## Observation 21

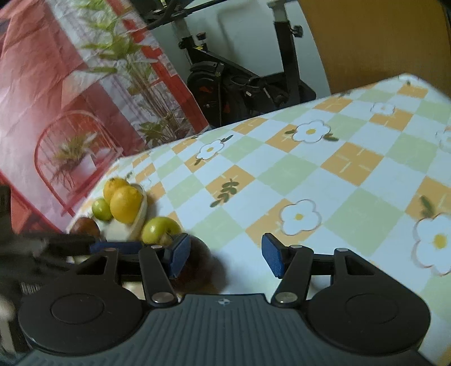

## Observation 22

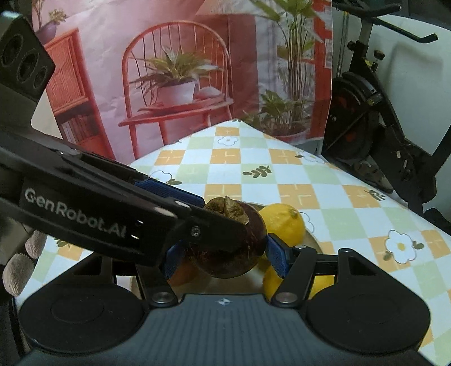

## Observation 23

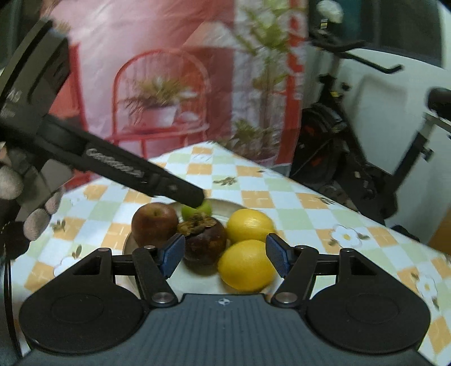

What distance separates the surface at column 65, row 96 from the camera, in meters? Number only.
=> 0.595
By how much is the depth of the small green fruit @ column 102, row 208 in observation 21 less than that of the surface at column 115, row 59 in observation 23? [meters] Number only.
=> 0.267
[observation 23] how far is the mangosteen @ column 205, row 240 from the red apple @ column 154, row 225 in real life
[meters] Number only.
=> 0.062
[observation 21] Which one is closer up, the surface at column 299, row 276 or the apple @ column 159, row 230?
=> surface at column 299, row 276
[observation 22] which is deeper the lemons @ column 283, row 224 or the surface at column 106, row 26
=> surface at column 106, row 26
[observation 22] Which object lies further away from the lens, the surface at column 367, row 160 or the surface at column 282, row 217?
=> surface at column 367, row 160
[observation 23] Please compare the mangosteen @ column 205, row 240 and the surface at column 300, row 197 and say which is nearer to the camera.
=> mangosteen @ column 205, row 240
